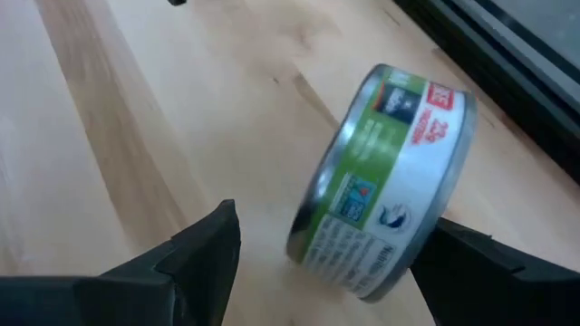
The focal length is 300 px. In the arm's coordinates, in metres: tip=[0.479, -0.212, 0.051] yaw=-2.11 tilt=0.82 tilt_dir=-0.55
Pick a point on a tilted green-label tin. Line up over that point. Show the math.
Tilted green-label tin: at (385, 181)
Going straight down, the gripper lands at: (322, 215)
Error right in the image ≈ 0.014 m
Error up in the image ≈ 0.000 m
Image right, in the arm's axes = (cos(yaw), sin(yaw)) = (cos(-2.11), sin(-2.11)) = (-0.513, -0.858)
Image up, in the arm's axes = (-sin(yaw), cos(yaw)) = (0.858, -0.513)
Move = error right × image right + error up × image up = 0.014 × (-0.513, -0.858) + 0.000 × (0.858, -0.513) = (-0.007, -0.012) m
Target = tip + move = (0.479, -0.212) + (-0.007, -0.012) = (0.472, -0.224) m
Length of the move = √((-0.007)² + (-0.012)²) = 0.014 m
Lined up before moving (within 0.02 m)? 0.014 < 0.02, so yes
